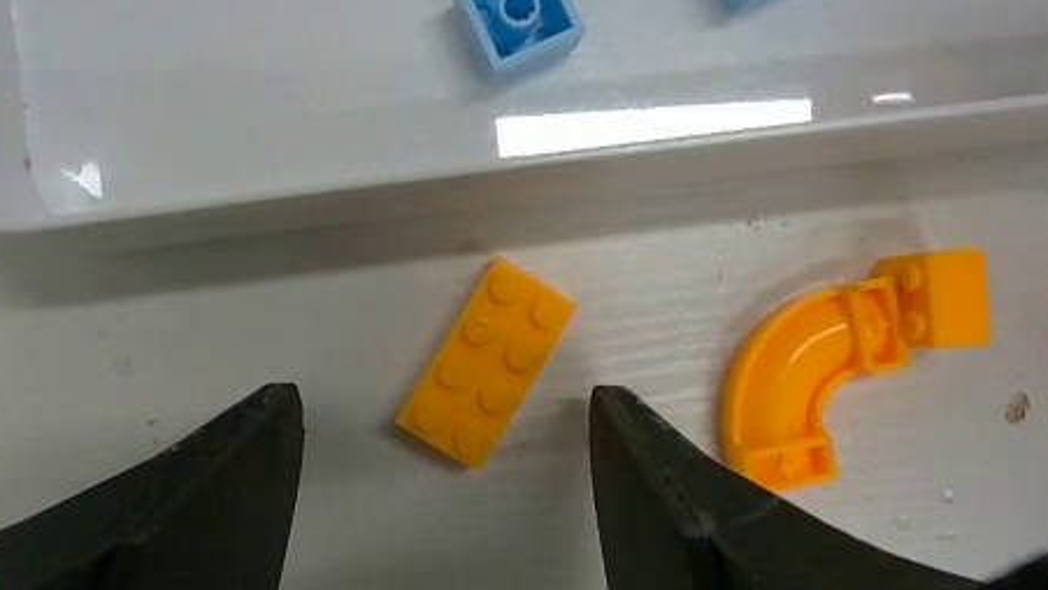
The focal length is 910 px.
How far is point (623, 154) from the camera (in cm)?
12.5
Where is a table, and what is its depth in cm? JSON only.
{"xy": [163, 317], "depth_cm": 15.2}
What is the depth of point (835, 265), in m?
0.161
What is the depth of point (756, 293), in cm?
15.9
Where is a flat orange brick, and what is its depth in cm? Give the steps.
Location: (489, 358)
Edges: (435, 449), (537, 280)
Size in the image = sqrt((537 - 435)^2 + (449 - 280)^2) = 197 px
True size ≈ 3.2 cm
Distance from the camera = focal length * true size / size in the image = 910 * 3.2 / 197 = 14.8 cm
